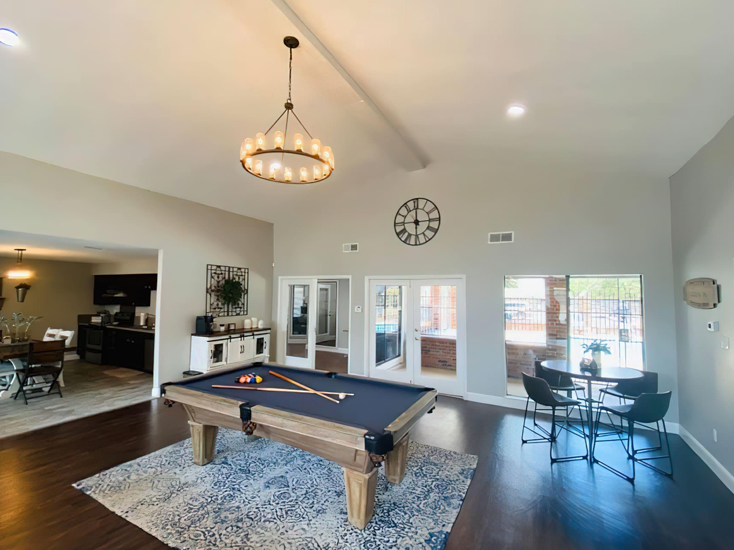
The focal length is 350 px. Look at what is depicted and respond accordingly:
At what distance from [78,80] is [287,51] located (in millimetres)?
1948

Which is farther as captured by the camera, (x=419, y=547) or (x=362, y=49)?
(x=362, y=49)

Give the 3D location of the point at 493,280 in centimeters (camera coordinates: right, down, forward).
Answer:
(198, 8, 558)

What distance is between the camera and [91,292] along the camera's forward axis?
887cm

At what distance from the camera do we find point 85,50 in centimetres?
292

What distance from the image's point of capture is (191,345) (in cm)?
593

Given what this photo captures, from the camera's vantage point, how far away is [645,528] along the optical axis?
8.79ft

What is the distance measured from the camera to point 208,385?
3.50 metres

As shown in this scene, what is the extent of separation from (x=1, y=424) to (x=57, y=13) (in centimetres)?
472

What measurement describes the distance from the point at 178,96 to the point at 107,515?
386 centimetres

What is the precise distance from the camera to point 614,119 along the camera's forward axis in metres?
3.56

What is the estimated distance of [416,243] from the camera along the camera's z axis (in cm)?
621

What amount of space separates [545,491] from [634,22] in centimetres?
367

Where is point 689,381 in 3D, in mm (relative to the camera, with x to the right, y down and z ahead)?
(3669, 1208, 4128)

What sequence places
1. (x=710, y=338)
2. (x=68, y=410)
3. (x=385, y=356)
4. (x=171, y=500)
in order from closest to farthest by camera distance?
(x=171, y=500), (x=710, y=338), (x=68, y=410), (x=385, y=356)

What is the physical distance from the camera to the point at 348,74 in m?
3.45

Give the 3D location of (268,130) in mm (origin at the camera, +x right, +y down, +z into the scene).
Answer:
(-1083, -1576, 3812)

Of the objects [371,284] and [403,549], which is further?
[371,284]

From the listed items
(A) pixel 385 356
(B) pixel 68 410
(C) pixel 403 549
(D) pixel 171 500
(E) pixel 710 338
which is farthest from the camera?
(A) pixel 385 356

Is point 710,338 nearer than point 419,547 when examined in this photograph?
No

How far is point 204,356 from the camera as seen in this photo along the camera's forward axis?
227 inches

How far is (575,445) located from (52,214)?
22.6 ft

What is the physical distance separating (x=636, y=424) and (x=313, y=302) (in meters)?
5.54
